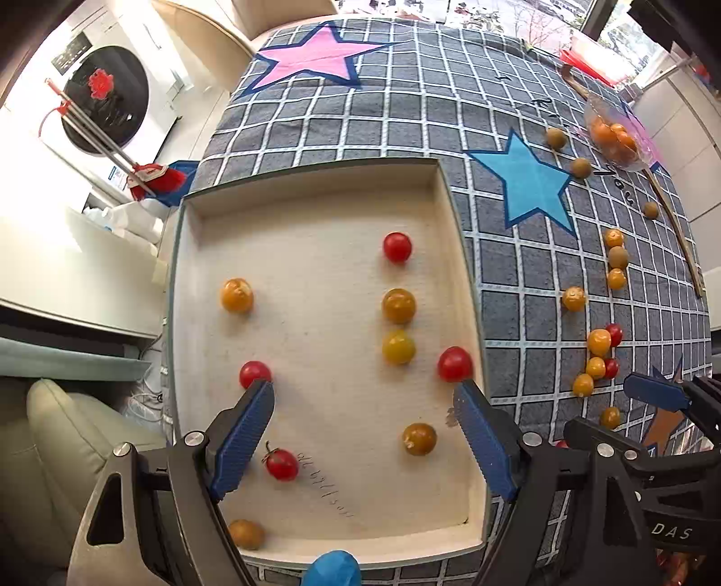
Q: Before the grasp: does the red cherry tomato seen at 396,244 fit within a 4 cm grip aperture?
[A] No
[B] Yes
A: [B]
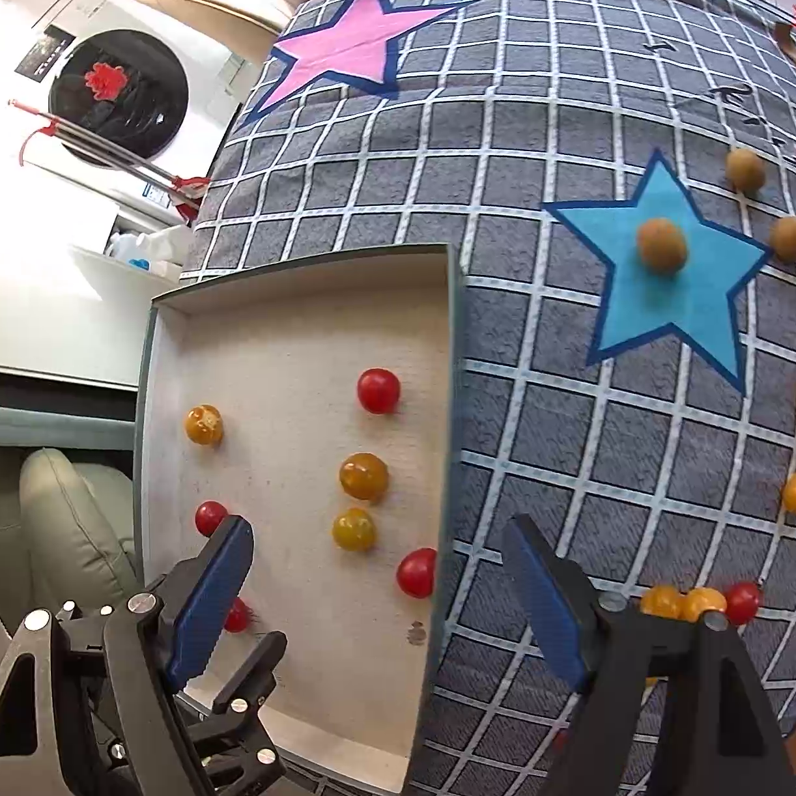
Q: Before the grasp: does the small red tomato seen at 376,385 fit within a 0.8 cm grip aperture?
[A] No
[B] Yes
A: [A]
